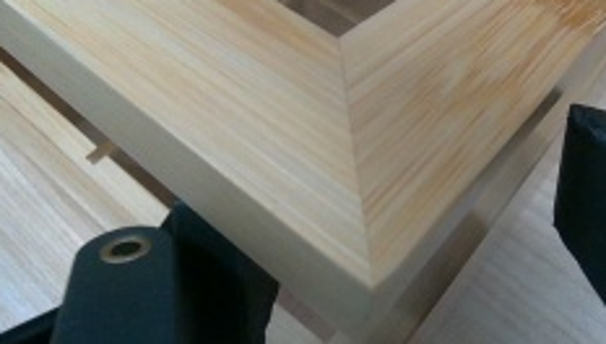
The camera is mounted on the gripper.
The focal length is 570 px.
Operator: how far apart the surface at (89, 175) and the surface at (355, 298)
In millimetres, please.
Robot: Approx. 67 millimetres
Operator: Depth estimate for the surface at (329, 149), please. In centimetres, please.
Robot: Approx. 7.1 centimetres
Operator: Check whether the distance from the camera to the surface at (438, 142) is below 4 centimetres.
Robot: No
